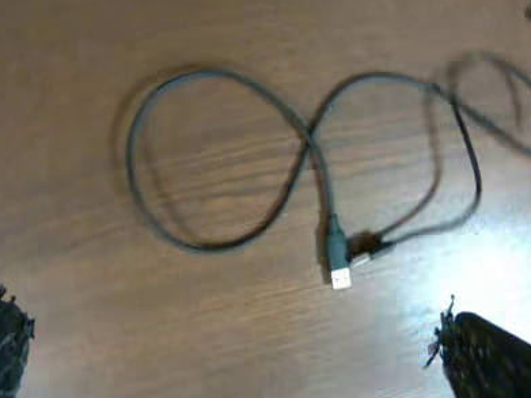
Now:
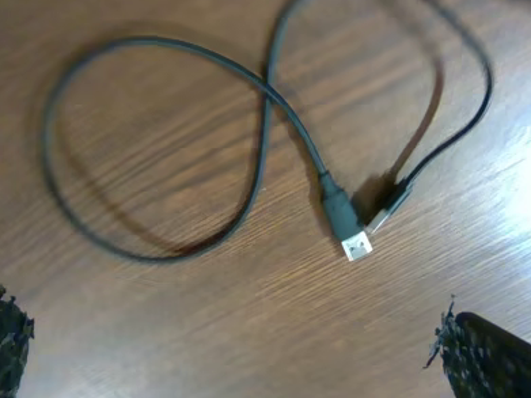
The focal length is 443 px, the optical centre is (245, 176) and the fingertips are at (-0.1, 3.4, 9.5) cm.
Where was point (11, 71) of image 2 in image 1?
[120, 67]
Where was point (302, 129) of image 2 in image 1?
[327, 179]
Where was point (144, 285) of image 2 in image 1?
[166, 266]
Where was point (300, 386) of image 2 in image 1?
[263, 385]
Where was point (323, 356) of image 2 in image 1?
[288, 363]
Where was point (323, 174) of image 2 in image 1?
[332, 216]
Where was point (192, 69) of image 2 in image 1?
[259, 109]
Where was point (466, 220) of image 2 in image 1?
[421, 282]
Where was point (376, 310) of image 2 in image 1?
[339, 334]
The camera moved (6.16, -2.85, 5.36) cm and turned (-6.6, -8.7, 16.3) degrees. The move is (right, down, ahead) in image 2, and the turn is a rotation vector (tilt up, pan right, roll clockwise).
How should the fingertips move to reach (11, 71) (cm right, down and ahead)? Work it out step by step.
Match in image 1: (120, 67)
Lens distortion: small
Without the rotation = (120, 67) rotated by (6.6, 8.7, -16.3) degrees = (154, 47)
Parallax in x = 154 - 11 = 143 px
Pixels from centre = 154 - 245 = -91 px
Depth = (focal length * move right - pixels from centre * move ahead) / parallax = (443 * 6.16 - (-91) * 5.36) / 143 = (2728.88 - (-487.76)) / 143 = 3216.64 / 143 = 22.5 cm
Right of the camera = (x - centre x) * depth / focal length = (11 - 245) * 22.5 / 443 = -11.9 cm
Down from the camera = (y - centre y) * depth / focal length = (71 - 176) * 22.5 / 443 = -5.3 cm
Offset = (right, down, depth) - fingertips = (-11.9, -5.3, 22.5) - (-0.1, 3.4, 9.5) = (-11.8, -8.7, 13.0) cm
Between the fingers? no
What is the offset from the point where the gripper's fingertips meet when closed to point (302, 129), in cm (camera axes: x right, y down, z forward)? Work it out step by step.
Match in image 1: (327, 179)
Lens distortion: small
Without the rotation = (327, 179) rotated by (6.6, 8.7, -16.3) degrees = (389, 93)
Parallax in x = 389 - 302 = 87 px
Pixels from centre = 389 - 245 = 144 px
Depth = (focal length * move right - pixels from centre * move ahead) / parallax = (443 * 6.16 - 144 * 5.36) / 87 = (2728.88 - 771.84) / 87 = 1957.04 / 87 = 22.5 cm
Right of the camera = (x - centre x) * depth / focal length = (302 - 245) * 22.5 / 443 = 2.9 cm
Down from the camera = (y - centre y) * depth / focal length = (129 - 176) * 22.5 / 443 = -2.4 cm
Offset = (right, down, depth) - fingertips = (2.9, -2.4, 22.5) - (-0.1, 3.4, 9.5) = (3.0, -5.8, 13.0) cm
Between the fingers? no
